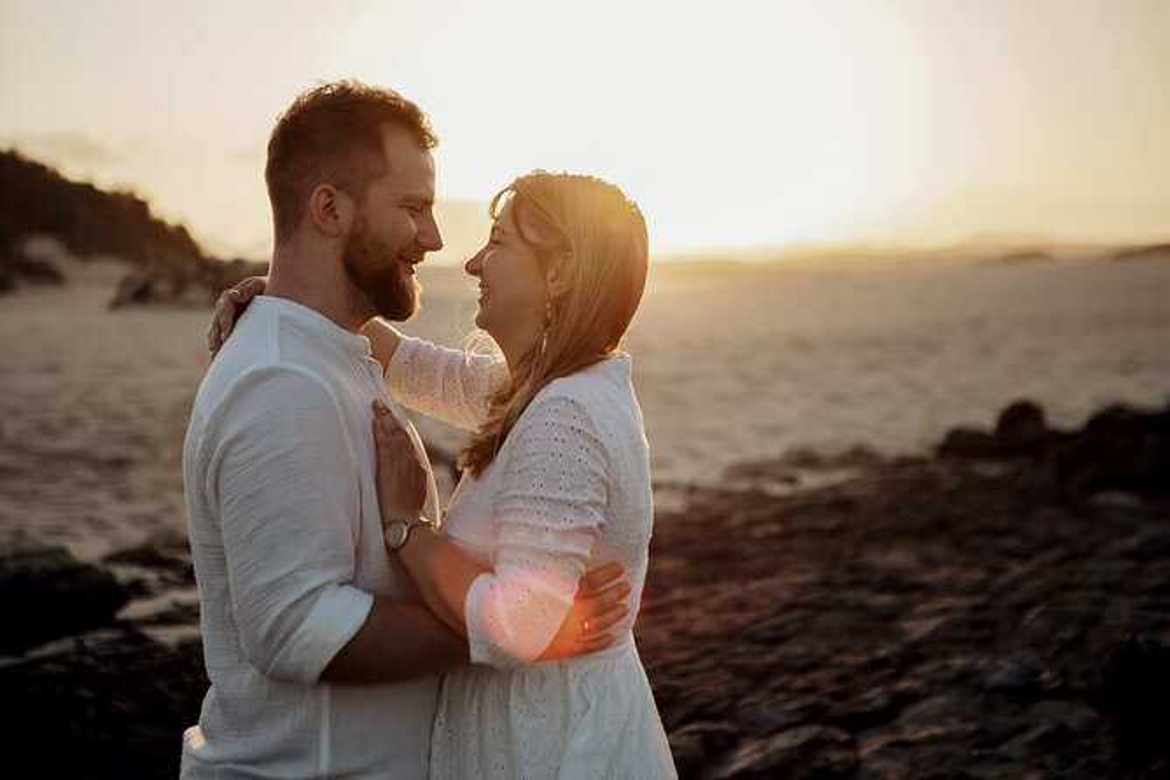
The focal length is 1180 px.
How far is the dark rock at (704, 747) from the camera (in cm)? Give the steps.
Opposite edges: (668, 735), (740, 735)
Physical size ≈ 36.7 cm
Size in pixels = 740 - 668 = 72 px
Depth = focal length · physical size / size in pixels = 1180 · 36.7 / 72 = 601.5 cm
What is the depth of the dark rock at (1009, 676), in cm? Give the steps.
Opposite edges: (977, 679), (1042, 679)
Physical size ≈ 35.4 cm
Size in pixels = 1042 - 977 = 65 px
Depth = focal length · physical size / size in pixels = 1180 · 35.4 / 65 = 642.6 cm
